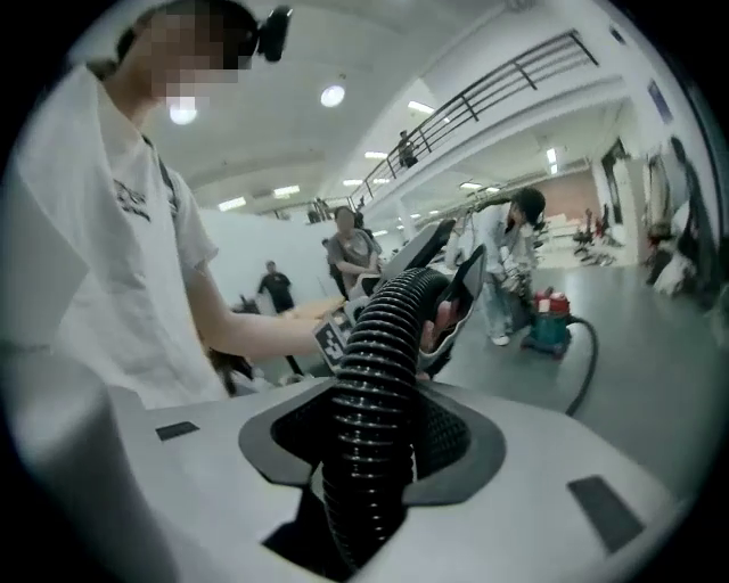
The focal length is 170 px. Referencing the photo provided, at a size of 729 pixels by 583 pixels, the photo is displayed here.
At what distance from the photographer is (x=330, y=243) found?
5.132ft

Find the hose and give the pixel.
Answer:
[382,363]

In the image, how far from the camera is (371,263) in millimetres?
1663

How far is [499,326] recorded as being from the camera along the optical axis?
131.2 cm

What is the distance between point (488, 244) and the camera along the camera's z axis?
1.146 m

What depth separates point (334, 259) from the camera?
1550 millimetres
